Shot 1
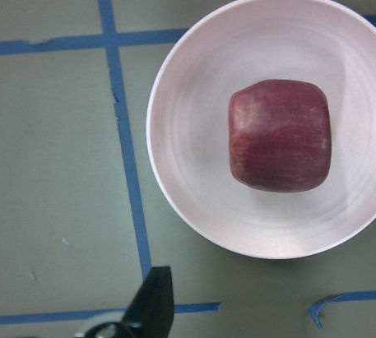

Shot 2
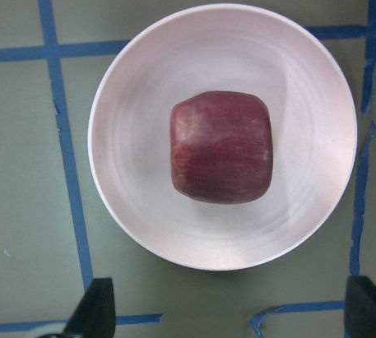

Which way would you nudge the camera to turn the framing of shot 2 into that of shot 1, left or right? left
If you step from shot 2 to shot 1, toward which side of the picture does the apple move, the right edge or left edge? right edge
